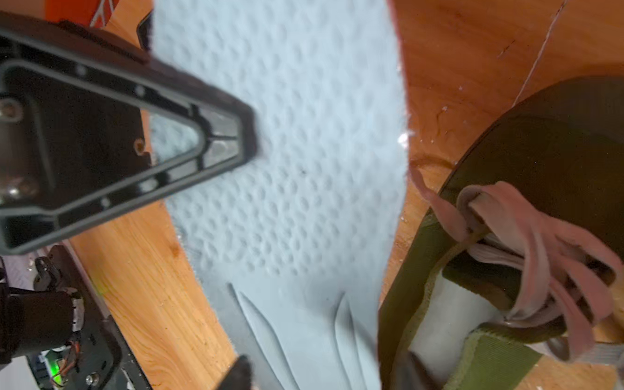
Say which is more distant from the camera: point (30, 141) or point (578, 86).
=> Point (578, 86)
Say which is more distant from the camera: point (511, 17) or point (208, 359).
=> Point (208, 359)
Say which is more distant from the camera: point (361, 191) or point (84, 310).
=> Point (84, 310)
How far is point (17, 362) from where the picture was taken?
=> 18.3 in
